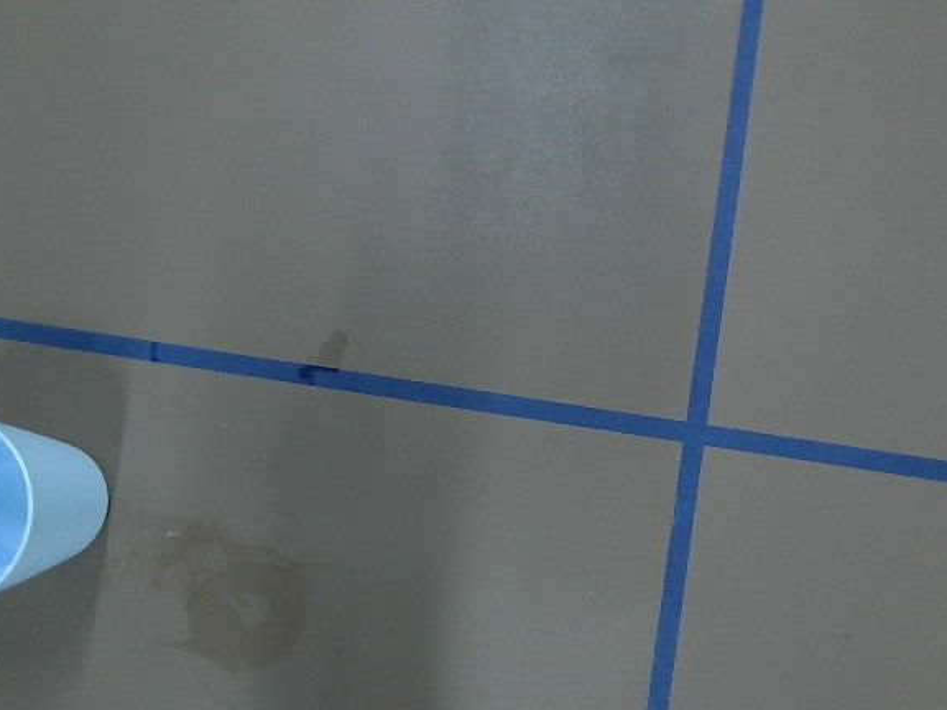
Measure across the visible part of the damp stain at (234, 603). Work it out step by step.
Actual size ≈ 8.2 cm
Opposite edges: (149, 563), (302, 635)
Size in pixels = √((302 - 149)² + (635 - 563)²) = 169 px
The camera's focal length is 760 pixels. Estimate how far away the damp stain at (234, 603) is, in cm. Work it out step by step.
Distance = focal length · actual size / size in pixels = 760 · 8.2 / 169 = 36.9 cm
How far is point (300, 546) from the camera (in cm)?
36.4
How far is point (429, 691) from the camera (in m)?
0.36
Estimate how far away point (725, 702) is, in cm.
35.6
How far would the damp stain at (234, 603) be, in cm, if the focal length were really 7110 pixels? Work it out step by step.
Distance = focal length · actual size / size in pixels = 7110 · 8.2 / 169 = 345.0 cm
